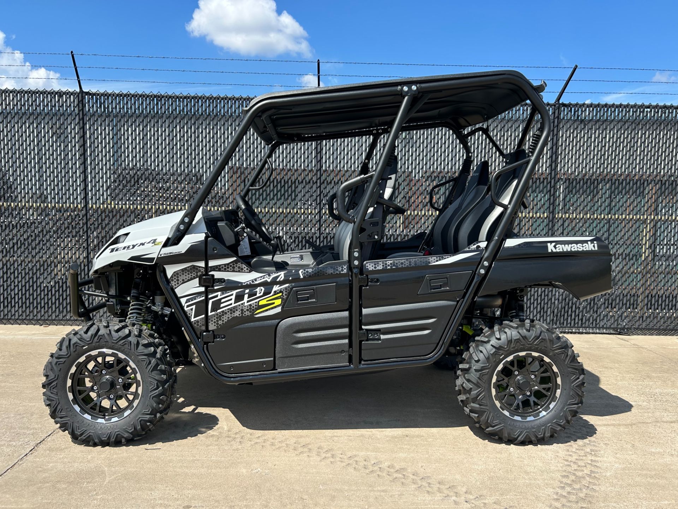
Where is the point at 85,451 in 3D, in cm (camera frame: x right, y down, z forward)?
(-161, 125, 318)

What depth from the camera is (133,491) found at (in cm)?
276

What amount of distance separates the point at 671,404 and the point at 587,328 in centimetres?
233

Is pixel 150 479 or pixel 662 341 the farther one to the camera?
pixel 662 341

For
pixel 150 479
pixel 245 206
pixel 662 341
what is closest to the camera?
pixel 150 479

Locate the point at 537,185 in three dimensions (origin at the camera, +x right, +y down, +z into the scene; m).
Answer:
(2.46, -0.85, 6.22)

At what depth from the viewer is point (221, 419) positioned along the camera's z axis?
3688 mm

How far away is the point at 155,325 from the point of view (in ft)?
12.0

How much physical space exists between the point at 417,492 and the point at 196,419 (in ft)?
5.65

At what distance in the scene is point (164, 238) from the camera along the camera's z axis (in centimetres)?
330

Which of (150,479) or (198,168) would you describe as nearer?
(150,479)

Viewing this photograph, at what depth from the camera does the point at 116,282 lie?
362 centimetres

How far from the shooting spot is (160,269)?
3.29 metres

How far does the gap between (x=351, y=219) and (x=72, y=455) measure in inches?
90.6

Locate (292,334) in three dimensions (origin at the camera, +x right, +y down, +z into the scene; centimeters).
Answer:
(-31, 53, 336)

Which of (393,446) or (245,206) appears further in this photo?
(245,206)

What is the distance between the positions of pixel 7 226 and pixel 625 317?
308 inches

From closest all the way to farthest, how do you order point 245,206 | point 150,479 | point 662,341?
point 150,479 → point 245,206 → point 662,341

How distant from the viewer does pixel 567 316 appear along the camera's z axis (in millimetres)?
6328

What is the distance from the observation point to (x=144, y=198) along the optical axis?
6176 mm

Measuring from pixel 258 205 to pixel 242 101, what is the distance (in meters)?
1.26

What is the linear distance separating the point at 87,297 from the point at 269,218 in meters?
2.40

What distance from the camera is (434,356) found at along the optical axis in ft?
11.3
